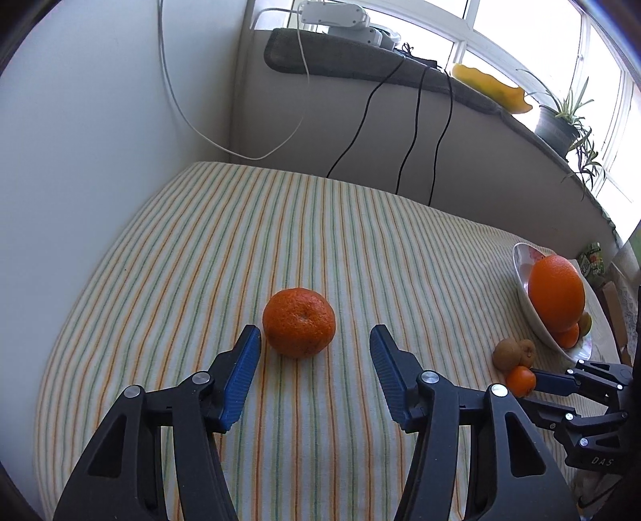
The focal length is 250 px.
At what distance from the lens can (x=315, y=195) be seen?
249 mm

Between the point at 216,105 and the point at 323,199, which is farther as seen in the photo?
the point at 216,105

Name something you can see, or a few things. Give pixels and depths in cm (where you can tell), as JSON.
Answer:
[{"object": "mandarin", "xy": [298, 320], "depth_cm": 11.8}, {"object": "striped tablecloth", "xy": [280, 224], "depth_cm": 20.9}, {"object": "power strip", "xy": [332, 15]}, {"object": "potted plant", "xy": [561, 120]}, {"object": "yellow dish", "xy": [492, 86]}]

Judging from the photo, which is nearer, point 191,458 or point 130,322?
point 191,458

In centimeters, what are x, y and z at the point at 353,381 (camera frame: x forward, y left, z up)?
(12.8, -2.1, -6.6)

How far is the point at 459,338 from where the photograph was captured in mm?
162

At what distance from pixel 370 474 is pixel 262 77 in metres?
0.49

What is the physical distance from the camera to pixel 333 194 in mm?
259

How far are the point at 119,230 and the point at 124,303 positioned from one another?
81 millimetres

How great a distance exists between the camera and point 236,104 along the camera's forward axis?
349 millimetres

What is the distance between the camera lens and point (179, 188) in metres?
0.22

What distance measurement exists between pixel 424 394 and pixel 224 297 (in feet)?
0.41

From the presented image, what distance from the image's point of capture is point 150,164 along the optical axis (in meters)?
0.19

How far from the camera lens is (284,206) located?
8.97 inches

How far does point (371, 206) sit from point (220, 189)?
0.528 feet

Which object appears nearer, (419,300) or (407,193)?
(419,300)

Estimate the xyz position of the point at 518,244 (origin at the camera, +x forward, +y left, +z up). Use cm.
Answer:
(22.8, -25.1, 2.6)

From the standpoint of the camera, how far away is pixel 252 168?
0.869 feet
